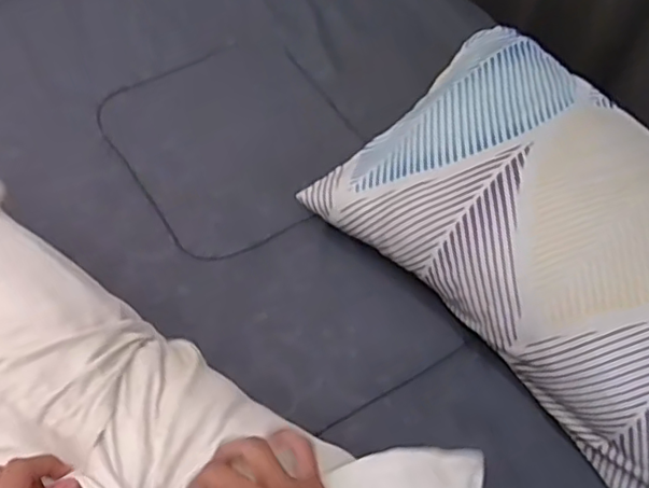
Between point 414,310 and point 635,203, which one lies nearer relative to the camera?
point 635,203

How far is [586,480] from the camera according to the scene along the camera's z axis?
77.4cm

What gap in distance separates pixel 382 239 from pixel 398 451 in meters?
0.476

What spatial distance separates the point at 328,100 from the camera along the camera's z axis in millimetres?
1085

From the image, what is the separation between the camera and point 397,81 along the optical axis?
1123 millimetres

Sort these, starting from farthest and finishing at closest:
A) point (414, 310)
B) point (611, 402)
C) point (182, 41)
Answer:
point (182, 41), point (414, 310), point (611, 402)

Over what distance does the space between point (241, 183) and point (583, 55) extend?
65.0 cm

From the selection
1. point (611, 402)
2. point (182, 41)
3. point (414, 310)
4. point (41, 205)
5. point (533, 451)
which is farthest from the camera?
point (182, 41)

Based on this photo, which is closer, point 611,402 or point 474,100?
point 611,402

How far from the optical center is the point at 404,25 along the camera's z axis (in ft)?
3.875

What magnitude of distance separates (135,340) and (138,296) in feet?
1.409

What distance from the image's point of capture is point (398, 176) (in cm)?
86.7

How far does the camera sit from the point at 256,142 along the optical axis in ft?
3.475

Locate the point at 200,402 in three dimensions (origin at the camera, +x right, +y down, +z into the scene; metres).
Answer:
(-0.090, 0.116, 0.470)

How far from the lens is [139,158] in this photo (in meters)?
1.026

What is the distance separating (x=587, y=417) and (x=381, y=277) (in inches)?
12.52

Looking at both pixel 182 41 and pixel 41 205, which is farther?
pixel 182 41

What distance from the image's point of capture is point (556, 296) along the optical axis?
75.9 cm

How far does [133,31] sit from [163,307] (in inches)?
19.52

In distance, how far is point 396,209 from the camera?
0.851m

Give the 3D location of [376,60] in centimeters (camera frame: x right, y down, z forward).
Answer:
(8.6, -30.0, 113.6)

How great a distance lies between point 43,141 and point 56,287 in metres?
0.625

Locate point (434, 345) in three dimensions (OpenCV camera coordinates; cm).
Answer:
(14.7, 13.7, 86.9)
